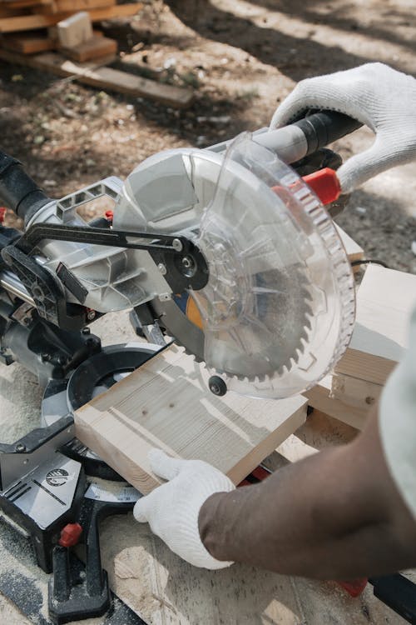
Tell me the distance from the viewpoint to the red lever on saw at x=324, y=184.
Answer: The depth is 1070 mm.
Checking: how far is the cut wood piece at x=181, y=422 from my camera right now?
Answer: It's 1250 mm away.
The white work glove at x=181, y=505 — depth?
Answer: Close to 1081 mm.
What's the depth to the saw handle at x=307, y=135?
Answer: Roughly 1122 mm from the viewpoint.
